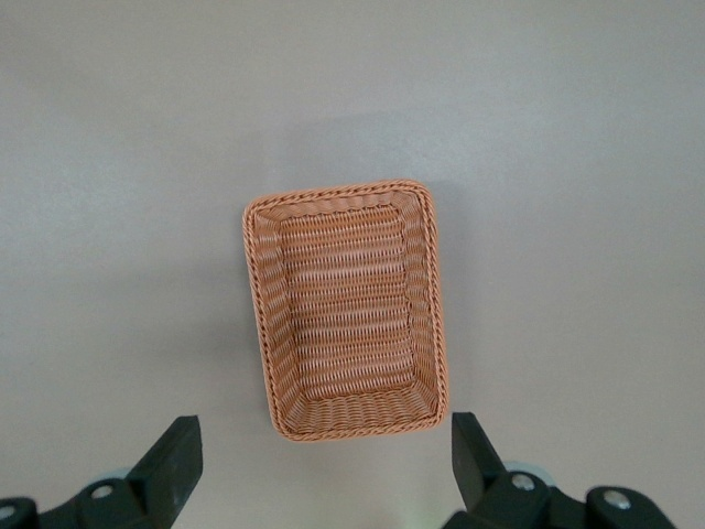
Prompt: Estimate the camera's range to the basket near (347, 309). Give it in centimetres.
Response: 60.8 centimetres, roughly.

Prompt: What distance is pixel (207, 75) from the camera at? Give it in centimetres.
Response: Somewhere near 56.5 centimetres.

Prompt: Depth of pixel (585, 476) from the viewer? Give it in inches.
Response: The camera is 25.7 inches from pixel (585, 476).

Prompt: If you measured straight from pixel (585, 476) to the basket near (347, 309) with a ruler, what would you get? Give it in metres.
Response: Roughly 0.454 metres.

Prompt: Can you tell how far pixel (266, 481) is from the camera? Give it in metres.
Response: About 0.654 metres from the camera.

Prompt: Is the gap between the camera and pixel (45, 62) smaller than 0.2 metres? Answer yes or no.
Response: no

